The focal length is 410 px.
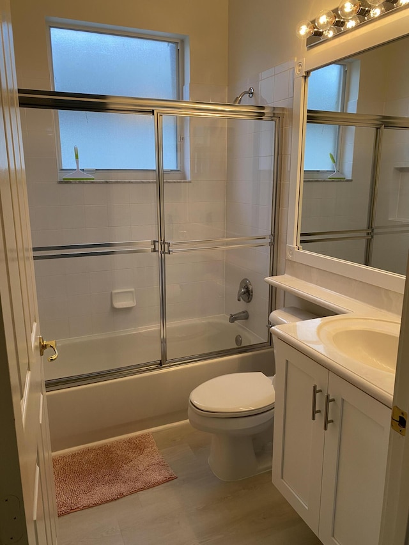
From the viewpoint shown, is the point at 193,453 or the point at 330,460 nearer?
the point at 330,460

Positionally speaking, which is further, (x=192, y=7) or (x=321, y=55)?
(x=192, y=7)

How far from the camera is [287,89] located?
233cm

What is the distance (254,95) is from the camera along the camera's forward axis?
8.80ft

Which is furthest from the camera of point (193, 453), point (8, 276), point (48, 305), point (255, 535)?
point (48, 305)

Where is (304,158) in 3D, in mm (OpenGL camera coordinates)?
(550, 629, -2240)

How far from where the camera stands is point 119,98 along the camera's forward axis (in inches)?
83.7

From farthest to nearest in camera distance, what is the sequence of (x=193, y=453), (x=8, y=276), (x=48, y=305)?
(x=48, y=305)
(x=193, y=453)
(x=8, y=276)

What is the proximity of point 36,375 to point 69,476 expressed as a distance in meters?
1.30

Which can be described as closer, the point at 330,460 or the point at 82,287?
the point at 330,460

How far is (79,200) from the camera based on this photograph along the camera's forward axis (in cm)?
265

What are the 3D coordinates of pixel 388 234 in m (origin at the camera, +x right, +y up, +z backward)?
(0.78, 0.16, -1.74)

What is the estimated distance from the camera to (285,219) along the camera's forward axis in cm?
246

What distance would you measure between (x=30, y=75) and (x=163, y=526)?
2566 mm

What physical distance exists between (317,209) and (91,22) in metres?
1.86

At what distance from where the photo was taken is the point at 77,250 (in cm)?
246

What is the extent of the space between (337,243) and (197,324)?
1.21 metres

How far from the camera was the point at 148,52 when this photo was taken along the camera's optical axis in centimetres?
286

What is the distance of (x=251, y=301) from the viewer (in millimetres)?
2850

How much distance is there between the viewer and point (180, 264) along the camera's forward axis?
2689 millimetres

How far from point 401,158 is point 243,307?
1.55 meters

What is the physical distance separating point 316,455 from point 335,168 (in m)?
1.33

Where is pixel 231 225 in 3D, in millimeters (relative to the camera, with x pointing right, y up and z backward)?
(187, 322, -2809)
